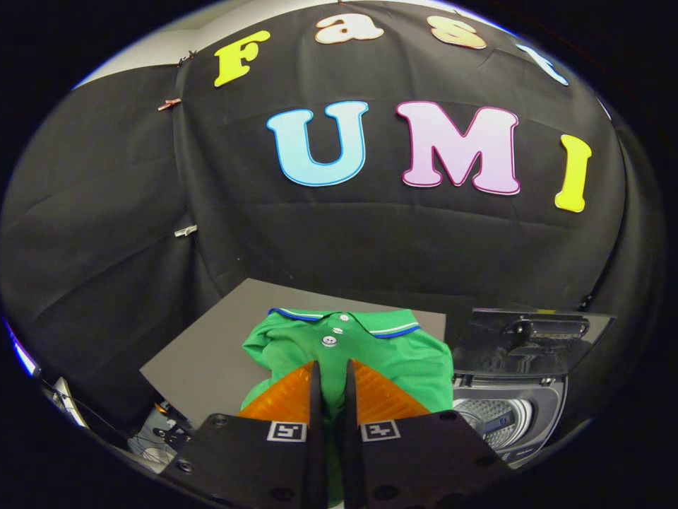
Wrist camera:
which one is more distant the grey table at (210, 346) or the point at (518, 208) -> the point at (518, 208)
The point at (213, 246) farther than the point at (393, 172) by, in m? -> about 0.318 m
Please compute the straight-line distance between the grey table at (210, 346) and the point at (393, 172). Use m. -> about 0.678 m
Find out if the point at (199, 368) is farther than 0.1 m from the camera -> yes
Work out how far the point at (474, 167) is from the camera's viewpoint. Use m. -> about 0.541 m
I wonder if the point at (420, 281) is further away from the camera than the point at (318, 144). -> yes
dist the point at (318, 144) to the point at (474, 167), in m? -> about 0.489 m
